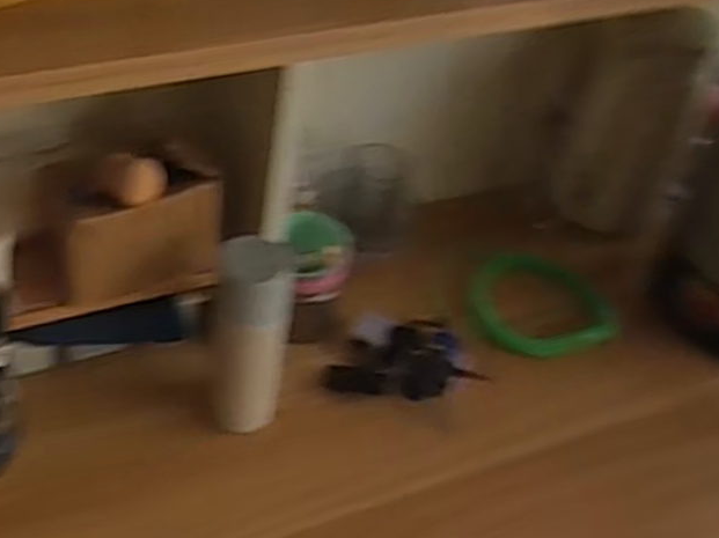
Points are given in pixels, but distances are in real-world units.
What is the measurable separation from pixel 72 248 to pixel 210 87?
21.4cm

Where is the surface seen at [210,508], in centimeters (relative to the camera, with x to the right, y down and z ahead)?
(-14.1, 22.2, 87.8)

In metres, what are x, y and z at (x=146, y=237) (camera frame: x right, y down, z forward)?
(-0.186, -0.027, 0.798)

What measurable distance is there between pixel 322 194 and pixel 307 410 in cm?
23.7

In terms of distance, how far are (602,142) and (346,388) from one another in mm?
414

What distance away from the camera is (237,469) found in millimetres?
880

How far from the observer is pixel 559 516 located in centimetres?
87.0

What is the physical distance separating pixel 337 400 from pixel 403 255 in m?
0.210

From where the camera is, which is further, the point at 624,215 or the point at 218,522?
the point at 624,215

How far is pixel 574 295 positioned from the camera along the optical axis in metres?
1.090

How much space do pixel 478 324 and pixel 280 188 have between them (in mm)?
323

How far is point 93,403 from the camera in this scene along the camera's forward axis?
0.864 m

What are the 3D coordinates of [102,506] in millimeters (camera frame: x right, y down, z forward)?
(-240, 221, 865)

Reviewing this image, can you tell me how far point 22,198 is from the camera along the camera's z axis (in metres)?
0.751

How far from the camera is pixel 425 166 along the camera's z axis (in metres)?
1.104

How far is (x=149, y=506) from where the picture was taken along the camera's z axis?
34.36 inches

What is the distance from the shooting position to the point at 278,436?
88.6cm

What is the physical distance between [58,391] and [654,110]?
68.0cm

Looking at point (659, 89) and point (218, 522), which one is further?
point (659, 89)

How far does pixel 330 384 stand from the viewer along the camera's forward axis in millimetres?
915
